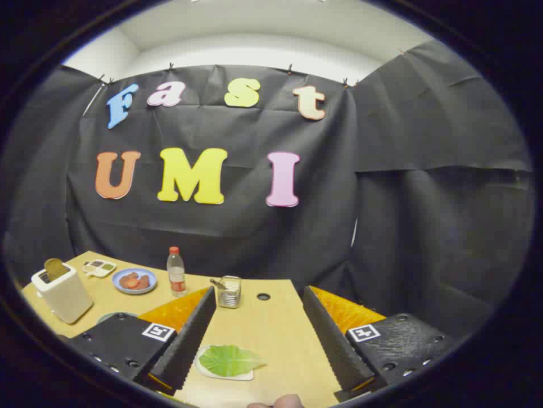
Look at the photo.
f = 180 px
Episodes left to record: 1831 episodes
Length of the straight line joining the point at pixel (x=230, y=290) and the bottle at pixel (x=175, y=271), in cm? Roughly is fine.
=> 22
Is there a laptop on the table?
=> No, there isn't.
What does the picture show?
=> A fisheye view of a two-jawed gripper over a wooden table with food and a toaster, in front of black curtains with colourful letters.
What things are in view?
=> A white toaster with bread, a plate of reddish food, a bottle, a small container, a green leaf on something pale, gripper jaws, black curtains and colourful letters.
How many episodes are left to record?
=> There are 1831 episodes left to record.
